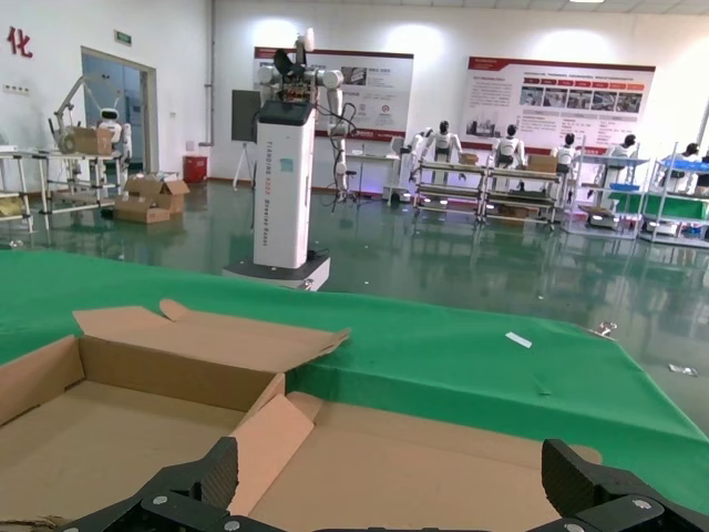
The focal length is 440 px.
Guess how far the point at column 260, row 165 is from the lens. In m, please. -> About 2.52 meters.
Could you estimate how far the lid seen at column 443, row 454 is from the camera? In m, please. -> About 0.41 meters.
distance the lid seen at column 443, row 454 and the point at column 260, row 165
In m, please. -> About 2.33 meters.
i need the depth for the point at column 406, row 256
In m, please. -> About 4.16 meters.
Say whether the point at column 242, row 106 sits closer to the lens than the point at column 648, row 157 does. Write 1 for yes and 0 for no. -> 0
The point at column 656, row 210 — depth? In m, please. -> About 5.33 meters.
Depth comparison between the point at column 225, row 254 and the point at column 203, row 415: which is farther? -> The point at column 225, row 254.
